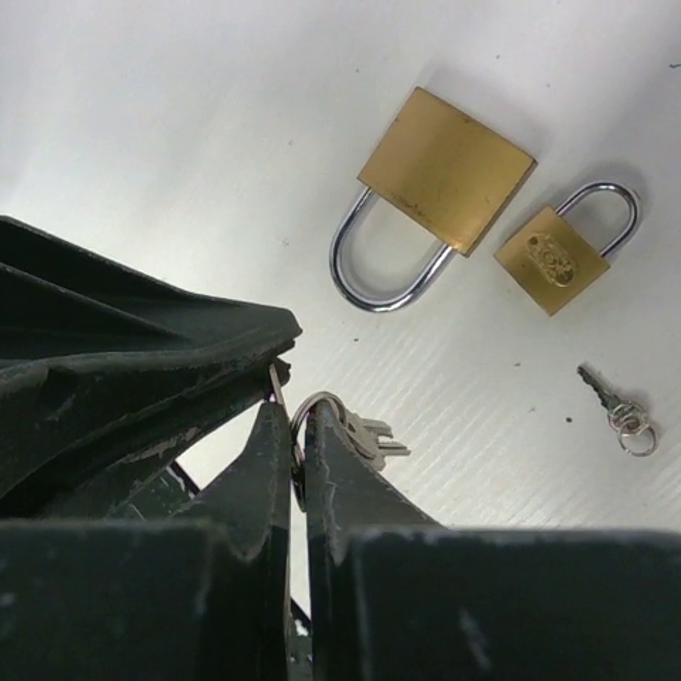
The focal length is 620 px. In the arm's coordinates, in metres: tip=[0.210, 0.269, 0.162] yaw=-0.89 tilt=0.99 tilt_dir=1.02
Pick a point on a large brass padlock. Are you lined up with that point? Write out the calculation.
Large brass padlock: at (447, 168)
Spot straight below the gripper: (302, 411)
Error right in the picture ≈ 0.002 m
Error up in the picture ≈ 0.098 m
Picture right, in the arm's axes = (cos(yaw), sin(yaw)) = (cos(-0.89), sin(-0.89)) = (0.629, -0.777)
Picture up, in the arm's axes = (-sin(yaw), cos(yaw)) = (0.777, 0.629)
Move = error right * picture right + error up * picture up = 0.002 * (0.629, -0.777) + 0.098 * (0.777, 0.629) = (0.077, 0.060) m
Target = tip + move = (0.210, 0.269) + (0.077, 0.060) = (0.287, 0.329) m
Distance to move = sqrt(0.077^2 + 0.060^2) = 0.098 m
Lined up (within 0.02 m)? 0.098 >= 0.02, so no
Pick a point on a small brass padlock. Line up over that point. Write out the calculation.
Small brass padlock: at (551, 260)
Spot straight below the gripper: (302, 411)
Error right in the picture ≈ 0.044 m
Error up in the picture ≈ 0.054 m
Picture right, in the arm's axes = (cos(yaw), sin(yaw)) = (cos(-0.89), sin(-0.89)) = (0.629, -0.777)
Picture up, in the arm's axes = (-sin(yaw), cos(yaw)) = (0.777, 0.629)
Move = error right * picture right + error up * picture up = 0.044 * (0.629, -0.777) + 0.054 * (0.777, 0.629) = (0.070, 0.000) m
Target = tip + move = (0.210, 0.269) + (0.070, 0.000) = (0.280, 0.269) m
Distance to move = sqrt(0.070^2 + 0.000^2) = 0.070 m
Lined up before moving (within 0.02 m)? 0.070 >= 0.02, so no
